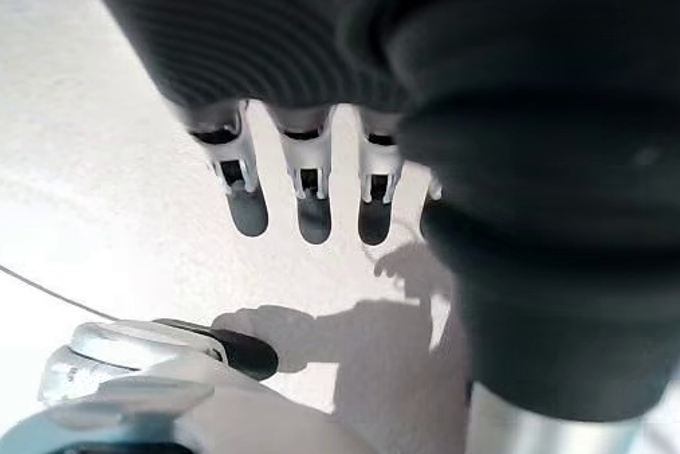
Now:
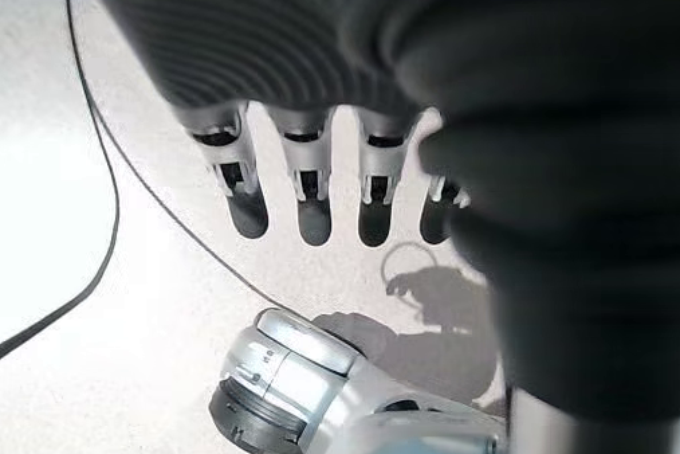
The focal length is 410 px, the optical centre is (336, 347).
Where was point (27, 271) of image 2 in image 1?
out of view
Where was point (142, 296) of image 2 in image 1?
[24, 351]
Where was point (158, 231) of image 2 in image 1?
[18, 281]
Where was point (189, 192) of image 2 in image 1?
[36, 231]
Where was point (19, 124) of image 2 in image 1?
out of view
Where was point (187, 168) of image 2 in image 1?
[25, 207]
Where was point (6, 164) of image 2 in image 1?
out of view
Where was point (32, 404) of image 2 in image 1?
out of view
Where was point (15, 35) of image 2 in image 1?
out of view
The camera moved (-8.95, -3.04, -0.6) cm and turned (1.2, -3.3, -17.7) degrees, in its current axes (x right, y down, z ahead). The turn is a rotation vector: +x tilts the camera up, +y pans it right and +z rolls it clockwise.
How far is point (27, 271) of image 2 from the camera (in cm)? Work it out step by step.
Same point in image 1: out of view, so can't triangulate
Estimated depth ≈ 53.2 cm
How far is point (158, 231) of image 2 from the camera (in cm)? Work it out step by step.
Same point in image 1: (18, 281)
Lens distortion: too large to triangulate
Estimated depth ≈ 56.0 cm
